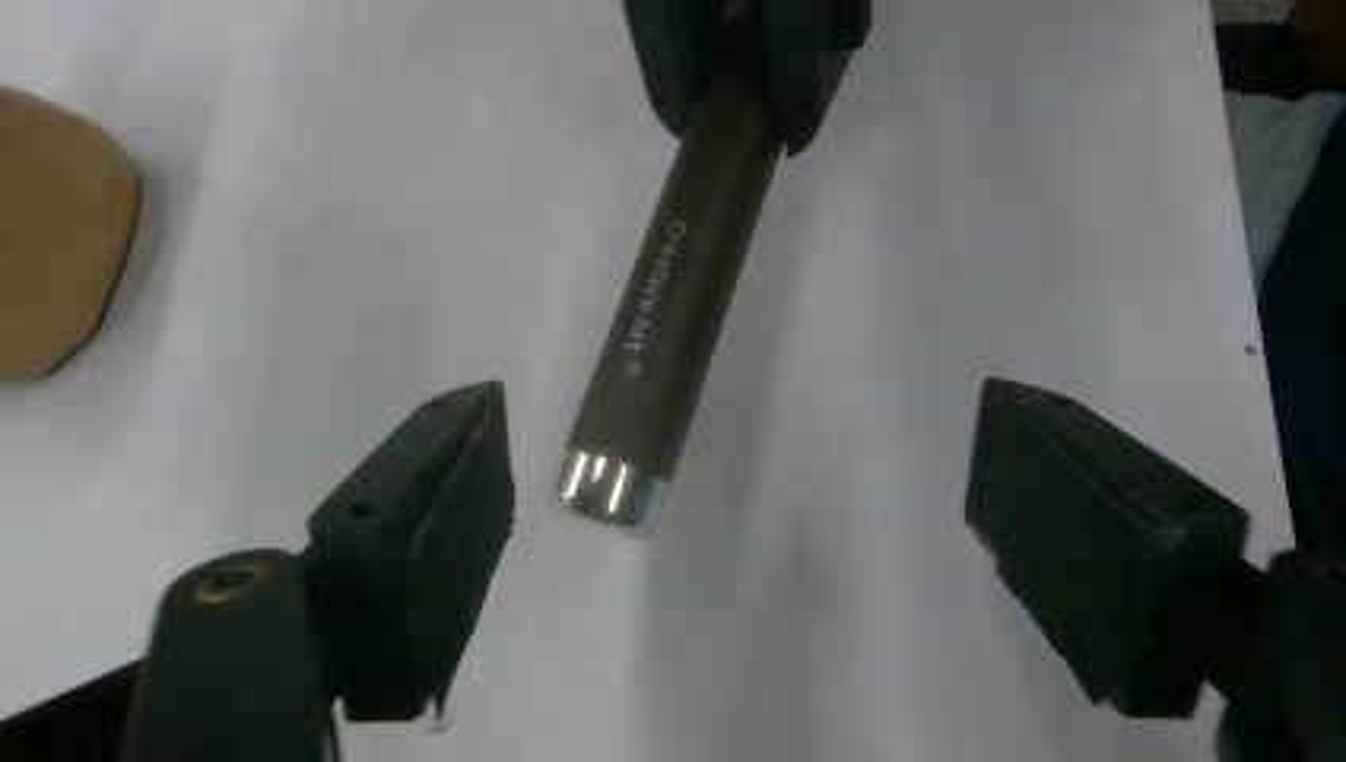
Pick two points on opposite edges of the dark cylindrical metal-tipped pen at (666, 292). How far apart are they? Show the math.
True size ≈ 1.7 cm
Endpoints: (629, 279), (724, 314)
Size in pixels = √((724 − 629)² + (314 − 279)²) = 101 px
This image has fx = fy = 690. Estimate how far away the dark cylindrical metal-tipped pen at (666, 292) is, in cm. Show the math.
Depth = focal length × true size / size in pixels = 690 × 1.7 / 101 = 11.6 cm
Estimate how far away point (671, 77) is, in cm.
13.1
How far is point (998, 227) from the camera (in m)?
0.15
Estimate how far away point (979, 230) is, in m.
0.15
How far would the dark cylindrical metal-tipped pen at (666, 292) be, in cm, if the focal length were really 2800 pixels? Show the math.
Depth = focal length × true size / size in pixels = 2800 × 1.7 / 101 = 47.1 cm
